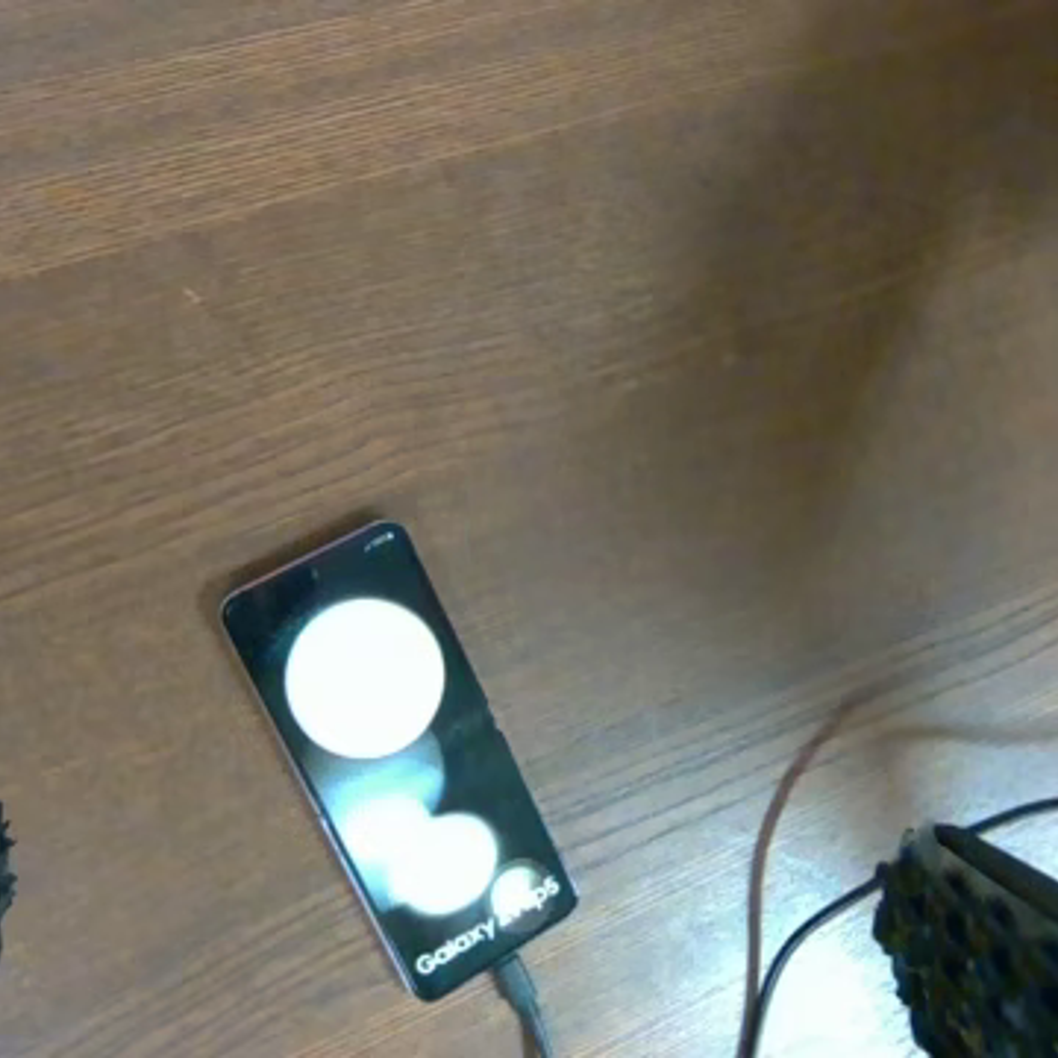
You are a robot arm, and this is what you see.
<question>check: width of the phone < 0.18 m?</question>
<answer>Yes.</answer>
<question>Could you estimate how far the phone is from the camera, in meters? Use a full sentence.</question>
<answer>Seen from the camera, the phone lies at a depth of 0.332 m.</answer>
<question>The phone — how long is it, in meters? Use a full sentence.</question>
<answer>The span of the phone along its longest direction is 0.162 m.</answer>
